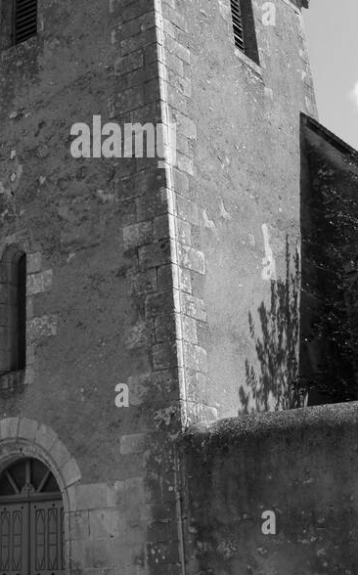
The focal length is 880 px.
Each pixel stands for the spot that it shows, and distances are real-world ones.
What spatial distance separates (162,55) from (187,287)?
269 cm

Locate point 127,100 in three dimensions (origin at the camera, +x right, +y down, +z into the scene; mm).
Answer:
(-577, -2120, 9726)

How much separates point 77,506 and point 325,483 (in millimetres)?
2630

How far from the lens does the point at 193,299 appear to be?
9076mm

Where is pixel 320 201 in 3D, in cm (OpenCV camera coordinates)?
(205, -126, 1285)

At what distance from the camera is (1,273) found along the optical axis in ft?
34.1

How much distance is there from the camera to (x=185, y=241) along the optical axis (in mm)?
9206

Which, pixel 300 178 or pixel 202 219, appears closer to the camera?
pixel 202 219

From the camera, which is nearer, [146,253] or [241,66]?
[146,253]

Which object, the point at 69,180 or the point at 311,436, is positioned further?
the point at 69,180

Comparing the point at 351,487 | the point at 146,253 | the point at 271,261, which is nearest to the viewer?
the point at 351,487

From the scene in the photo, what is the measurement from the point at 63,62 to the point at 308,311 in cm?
458

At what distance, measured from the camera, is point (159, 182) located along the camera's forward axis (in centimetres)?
917

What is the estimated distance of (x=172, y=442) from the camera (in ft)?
27.7

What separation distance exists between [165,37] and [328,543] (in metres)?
5.59

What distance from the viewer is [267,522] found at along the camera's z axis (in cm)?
796

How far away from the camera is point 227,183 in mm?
10421

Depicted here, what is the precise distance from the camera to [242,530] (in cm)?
806

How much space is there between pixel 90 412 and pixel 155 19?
4424 millimetres

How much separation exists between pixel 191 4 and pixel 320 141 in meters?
3.32

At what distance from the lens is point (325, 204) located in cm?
1283

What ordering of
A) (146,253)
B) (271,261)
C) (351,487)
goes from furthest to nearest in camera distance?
1. (271,261)
2. (146,253)
3. (351,487)

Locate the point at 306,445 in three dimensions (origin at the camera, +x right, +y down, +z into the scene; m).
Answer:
(1.09, 1.34, 7.86)
